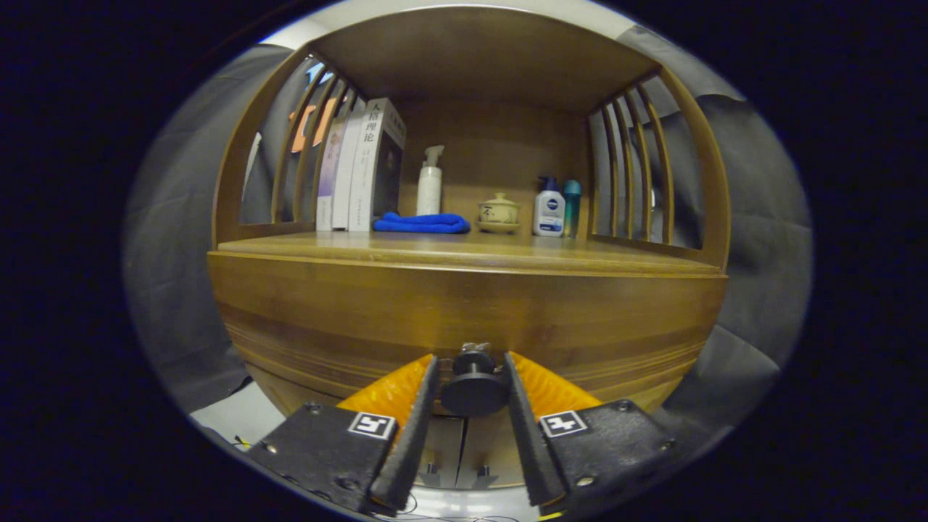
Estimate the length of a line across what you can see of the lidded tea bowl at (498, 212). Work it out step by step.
Actual size ≈ 6.9 cm
Opposite edges: (478, 211), (517, 213)
Size in pixels = √((517 − 478)² + (213 − 211)²) = 39 px
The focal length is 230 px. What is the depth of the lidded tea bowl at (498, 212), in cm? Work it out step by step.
Distance = focal length × actual size / size in pixels = 230 × 6.9 / 39 = 40.7 cm
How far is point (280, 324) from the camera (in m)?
0.130
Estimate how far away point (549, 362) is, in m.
0.138
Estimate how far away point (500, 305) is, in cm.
12.8
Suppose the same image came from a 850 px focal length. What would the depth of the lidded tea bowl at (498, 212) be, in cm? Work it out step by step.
Distance = focal length × actual size / size in pixels = 850 × 6.9 / 39 = 150.4 cm
